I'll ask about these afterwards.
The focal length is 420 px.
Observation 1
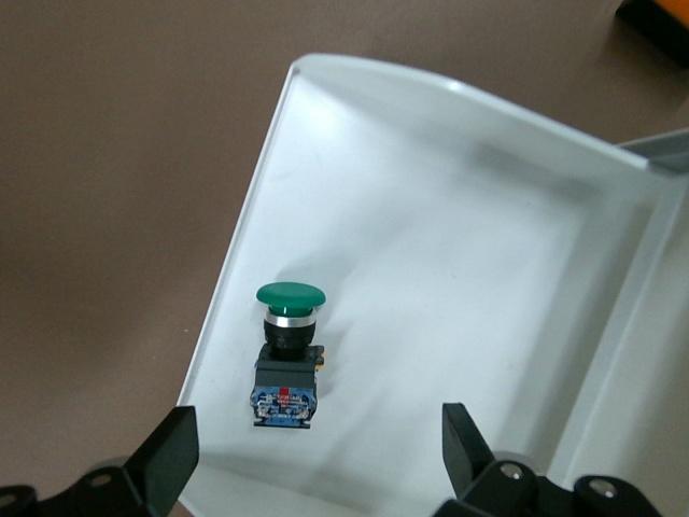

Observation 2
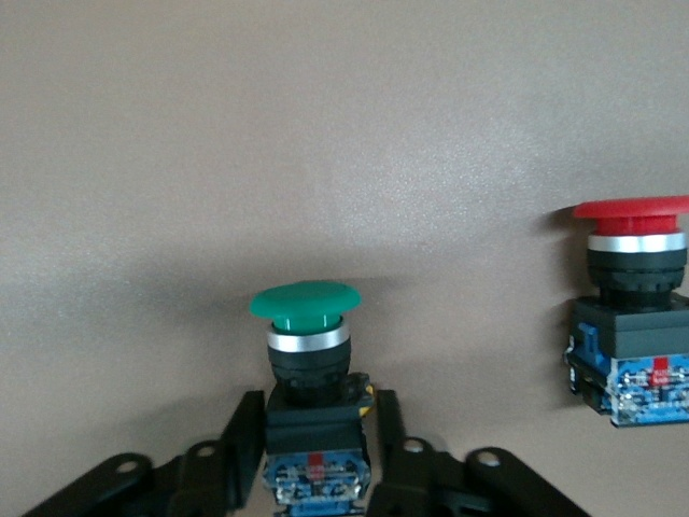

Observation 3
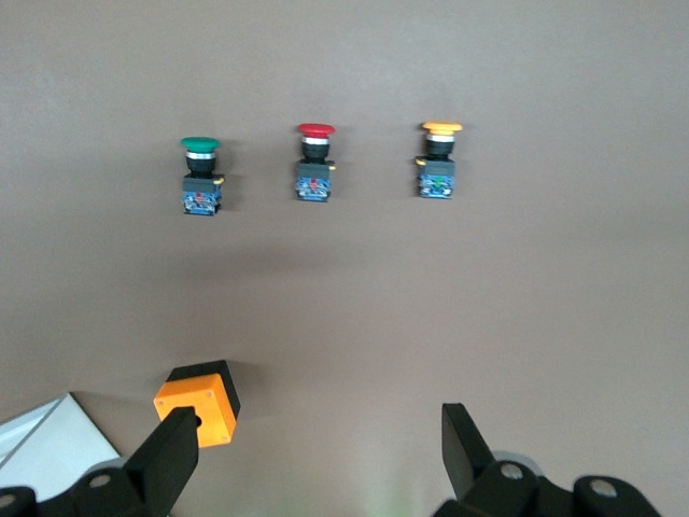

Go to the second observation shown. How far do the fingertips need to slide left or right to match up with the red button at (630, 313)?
10.5 centimetres right, roughly.
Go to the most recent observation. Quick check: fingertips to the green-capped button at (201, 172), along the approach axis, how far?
Around 28.0 centimetres forward.
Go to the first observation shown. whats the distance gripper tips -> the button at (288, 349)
I estimate 7.1 centimetres.
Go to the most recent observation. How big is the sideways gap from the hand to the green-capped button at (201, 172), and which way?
About 13.7 centimetres left.
